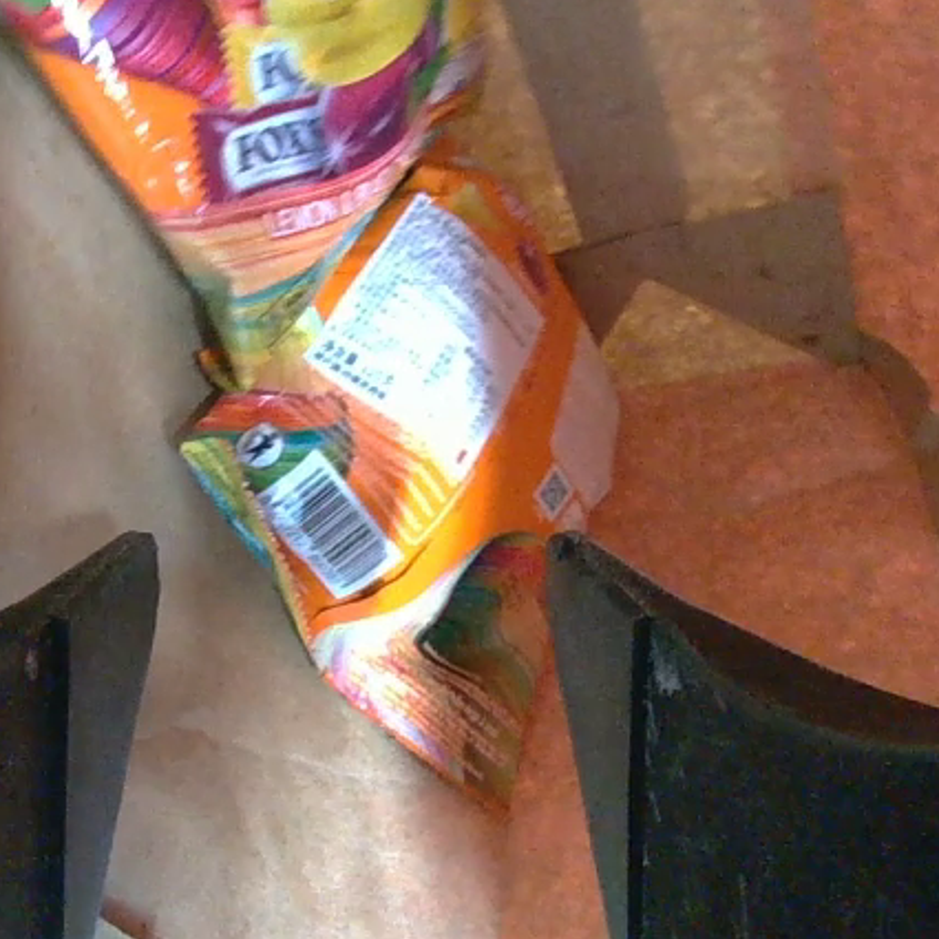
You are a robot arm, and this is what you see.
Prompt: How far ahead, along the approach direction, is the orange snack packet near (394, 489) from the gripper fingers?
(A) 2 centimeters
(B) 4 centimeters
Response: (B) 4 centimeters

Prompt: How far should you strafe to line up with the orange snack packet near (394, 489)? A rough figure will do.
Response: Right by 1 centimeter

